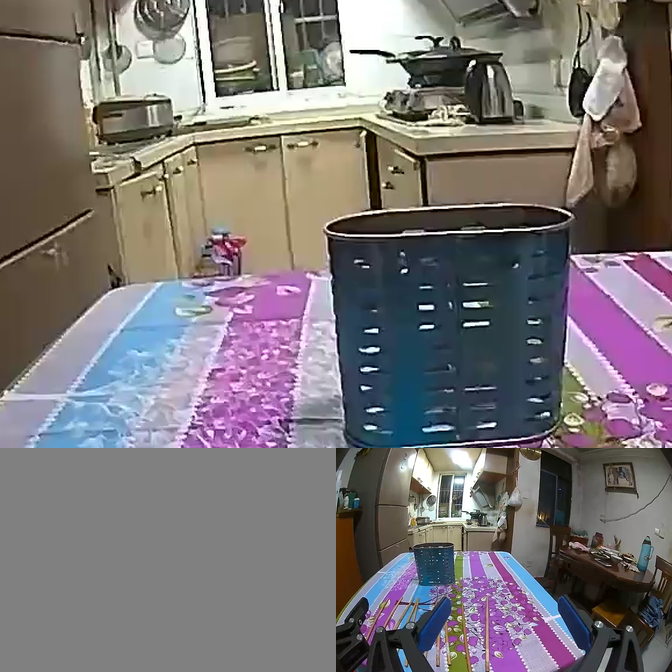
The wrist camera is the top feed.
Input: Not the length, the width: how wide is the blue perforated utensil holder at pixel (448, 332) (inches)? No need to be exact.
Output: My estimate is 6 in.
